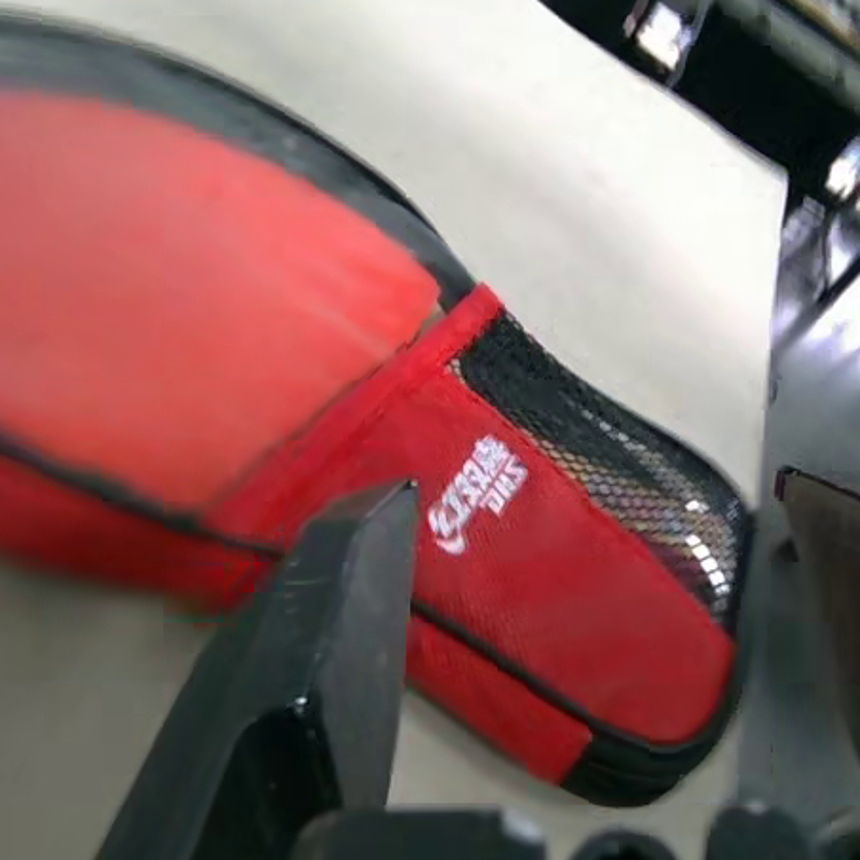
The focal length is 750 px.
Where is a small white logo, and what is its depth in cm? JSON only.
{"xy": [492, 475], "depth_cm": 18.5}
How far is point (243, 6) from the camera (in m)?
0.325
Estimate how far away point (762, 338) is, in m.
0.355
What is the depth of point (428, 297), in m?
0.219
